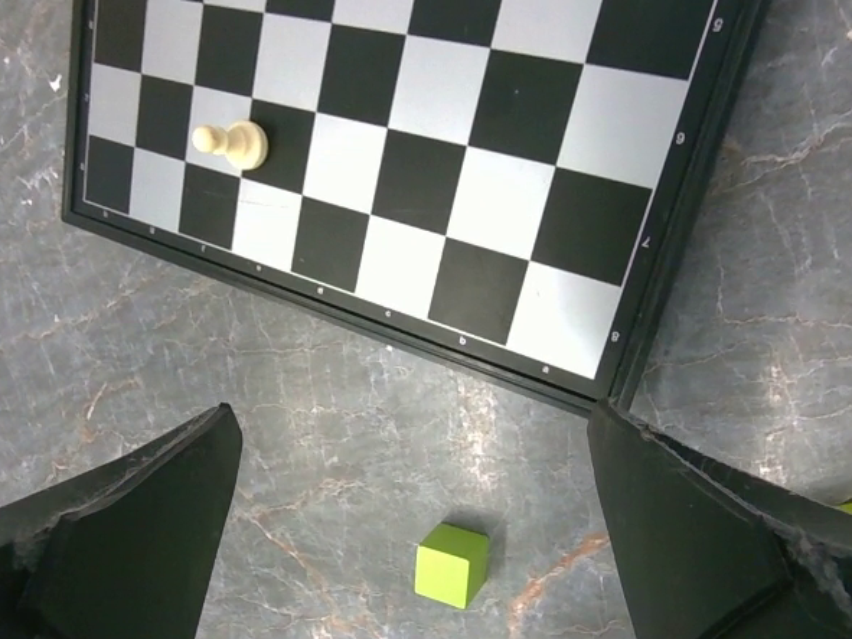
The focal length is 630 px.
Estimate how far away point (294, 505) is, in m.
0.336
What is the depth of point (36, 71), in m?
0.366
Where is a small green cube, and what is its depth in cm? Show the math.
Pixel: (454, 548)
Endpoints: (441, 600), (461, 529)
Size in pixels = √((461 - 441)² + (600 - 529)²) = 74 px
Real size ≈ 3.2 cm
Depth = focal length · real size / size in pixels = 630 · 3.2 / 74 = 27.2 cm
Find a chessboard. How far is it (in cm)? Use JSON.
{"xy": [462, 209], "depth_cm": 24.4}
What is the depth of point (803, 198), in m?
0.212
